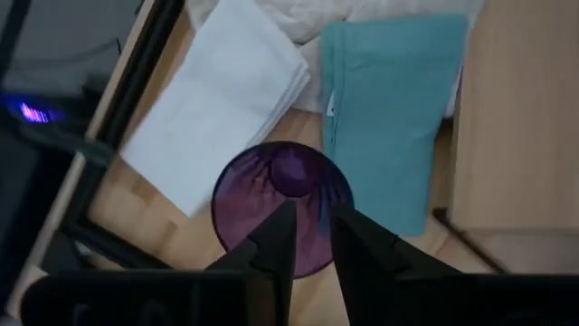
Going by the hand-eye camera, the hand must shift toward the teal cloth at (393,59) up.
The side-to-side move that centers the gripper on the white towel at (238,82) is sixty-six millimetres left.
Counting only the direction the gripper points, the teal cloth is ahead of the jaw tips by one hundred eighty-one millimetres.
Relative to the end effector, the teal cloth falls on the right.
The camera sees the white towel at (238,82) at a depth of three hundred two millimetres.
